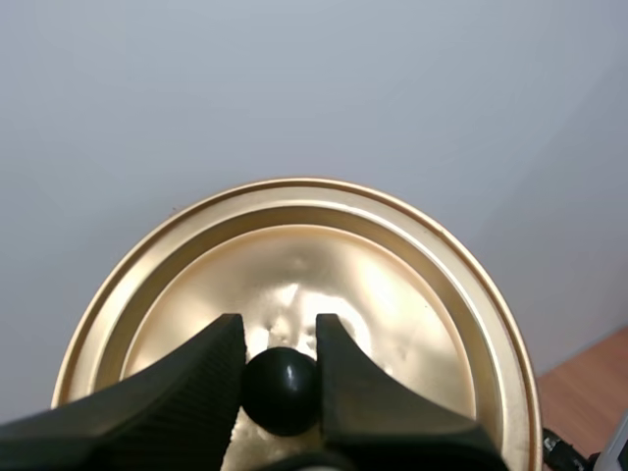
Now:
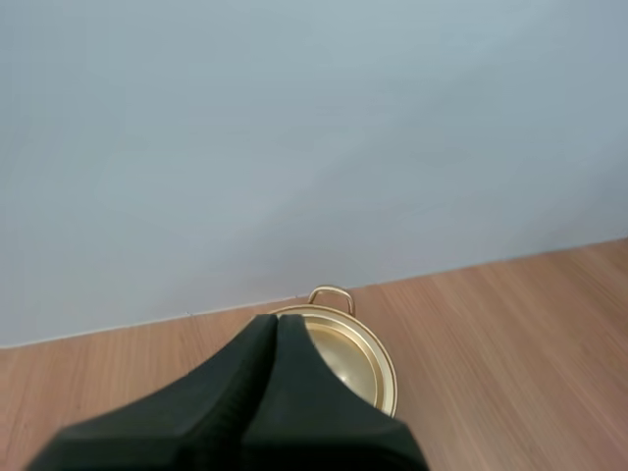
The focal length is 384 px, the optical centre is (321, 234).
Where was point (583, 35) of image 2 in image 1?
[571, 165]
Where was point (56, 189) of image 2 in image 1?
out of view
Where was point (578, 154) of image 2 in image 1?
[613, 244]
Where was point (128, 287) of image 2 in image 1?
out of view
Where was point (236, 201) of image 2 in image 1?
hidden
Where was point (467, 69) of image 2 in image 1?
[473, 235]
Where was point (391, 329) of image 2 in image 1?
out of view
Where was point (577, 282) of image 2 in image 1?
out of view
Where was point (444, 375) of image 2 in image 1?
out of view
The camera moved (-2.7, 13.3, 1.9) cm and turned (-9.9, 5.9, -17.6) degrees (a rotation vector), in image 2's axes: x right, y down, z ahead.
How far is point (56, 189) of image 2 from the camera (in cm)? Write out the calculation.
In image 1: out of view, so can't triangulate
Estimated depth ≈ 32.7 cm
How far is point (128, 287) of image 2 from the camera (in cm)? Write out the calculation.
In image 1: out of view, so can't triangulate
Estimated depth ≈ 43.2 cm
